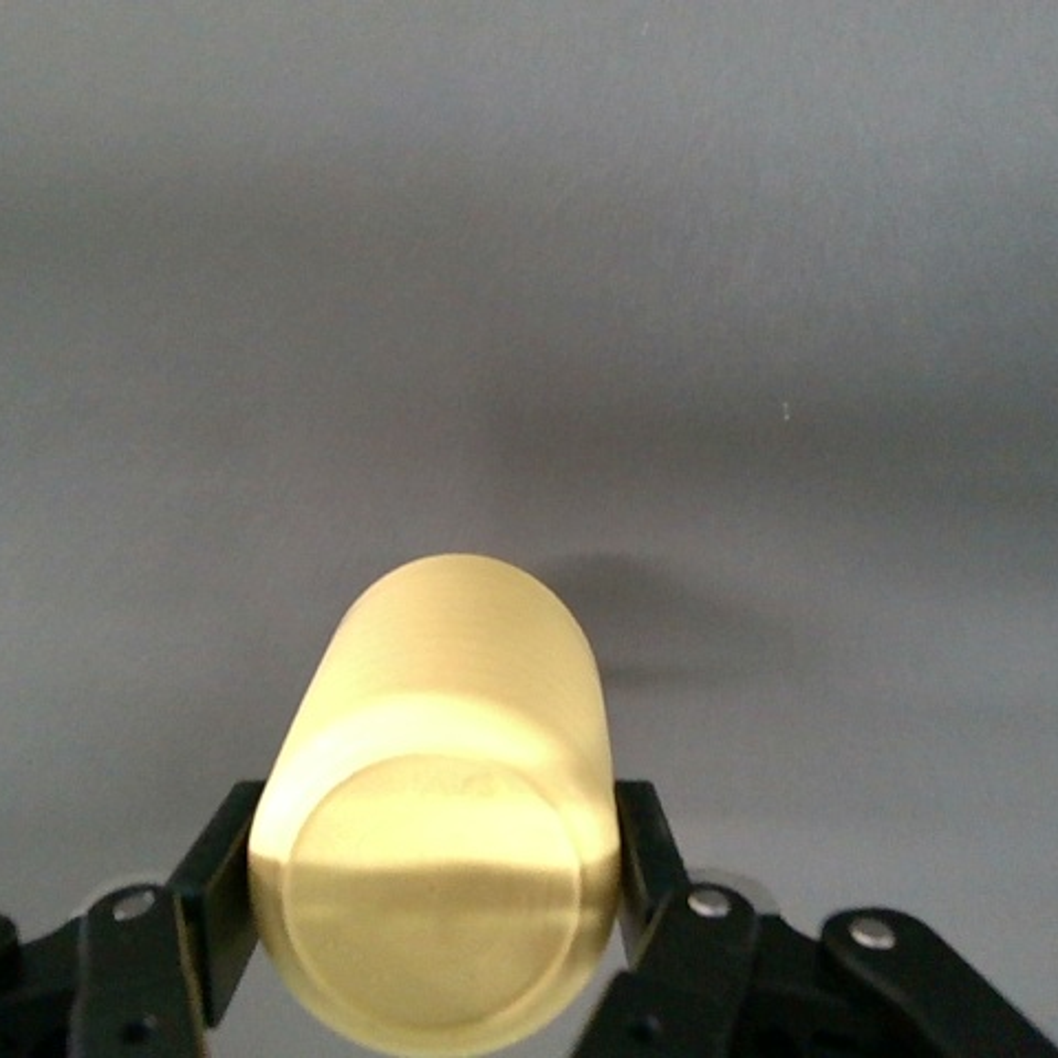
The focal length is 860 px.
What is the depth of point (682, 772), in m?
0.265
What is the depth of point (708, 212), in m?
0.244
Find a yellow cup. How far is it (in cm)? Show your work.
Location: (435, 832)
Opposite edges: (258, 805), (611, 805)
Apparent size = 611 - 258 = 353 px
True size: about 5.3 cm
Depth = focal length * true size / apparent size = 860 * 5.3 / 353 = 12.9 cm
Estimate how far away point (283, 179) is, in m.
0.248
